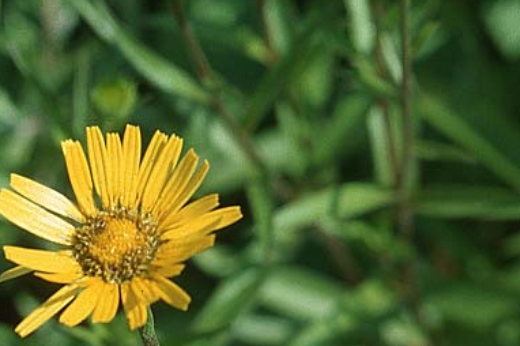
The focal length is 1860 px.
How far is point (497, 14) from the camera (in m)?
0.433
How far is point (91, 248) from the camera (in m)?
0.296
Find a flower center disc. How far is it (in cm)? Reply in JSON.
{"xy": [116, 244], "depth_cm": 29.3}
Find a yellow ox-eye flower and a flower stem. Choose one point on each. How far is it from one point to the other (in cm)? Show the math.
Yellow ox-eye flower: at (115, 226), depth ≈ 29.8 cm
Flower stem: at (407, 53), depth ≈ 32.0 cm
Difference across the image ≈ 5.6 cm
Depth difference = 32.0 - 29.8 = 2.2 cm
Straight-line distance = sqrt(difference across the image^2 + depth difference^2) = sqrt(5.6^2 + 2.2^2) = 6.0 cm
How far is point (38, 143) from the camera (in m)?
0.438
